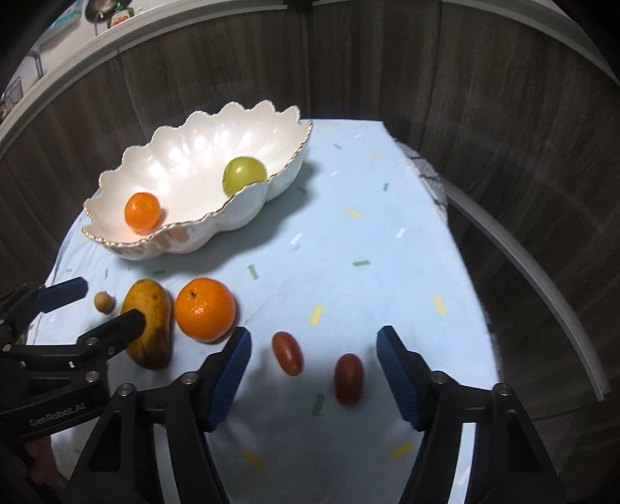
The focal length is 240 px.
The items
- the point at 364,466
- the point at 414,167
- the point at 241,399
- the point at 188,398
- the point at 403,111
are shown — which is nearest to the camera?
the point at 188,398

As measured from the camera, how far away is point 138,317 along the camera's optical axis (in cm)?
11.7

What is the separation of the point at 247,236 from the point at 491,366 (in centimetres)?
23.6

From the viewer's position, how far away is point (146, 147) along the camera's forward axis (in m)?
0.265

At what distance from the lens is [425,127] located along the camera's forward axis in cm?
31.6

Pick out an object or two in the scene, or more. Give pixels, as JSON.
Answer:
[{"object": "mango", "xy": [149, 324]}]

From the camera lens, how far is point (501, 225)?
277 mm

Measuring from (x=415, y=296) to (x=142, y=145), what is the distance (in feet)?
2.030

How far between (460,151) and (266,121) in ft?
0.955

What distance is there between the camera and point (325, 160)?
28.7cm

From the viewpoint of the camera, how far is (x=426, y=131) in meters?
0.320

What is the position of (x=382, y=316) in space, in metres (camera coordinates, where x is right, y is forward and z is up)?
(0.050, 0.164, -0.036)

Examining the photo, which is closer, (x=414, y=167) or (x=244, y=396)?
(x=244, y=396)

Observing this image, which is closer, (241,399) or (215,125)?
(241,399)

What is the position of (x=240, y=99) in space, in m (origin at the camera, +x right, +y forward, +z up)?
(-0.178, 0.464, 0.410)

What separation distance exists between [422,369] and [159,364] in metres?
0.168

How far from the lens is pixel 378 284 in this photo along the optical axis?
7.05 inches

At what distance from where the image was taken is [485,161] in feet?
0.827
